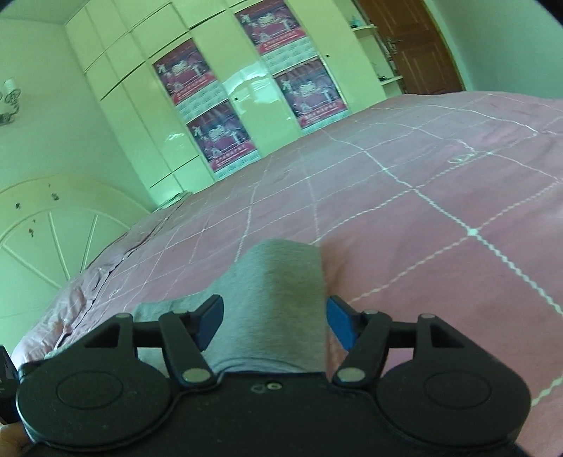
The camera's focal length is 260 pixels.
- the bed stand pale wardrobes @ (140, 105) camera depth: 1.70 m
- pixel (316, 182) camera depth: 0.55 m
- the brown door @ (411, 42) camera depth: 1.75 m
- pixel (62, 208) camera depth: 1.10 m
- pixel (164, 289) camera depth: 0.49 m
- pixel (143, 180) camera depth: 2.00 m
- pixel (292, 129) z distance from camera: 1.83 m
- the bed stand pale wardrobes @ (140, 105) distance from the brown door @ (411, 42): 2.53 m
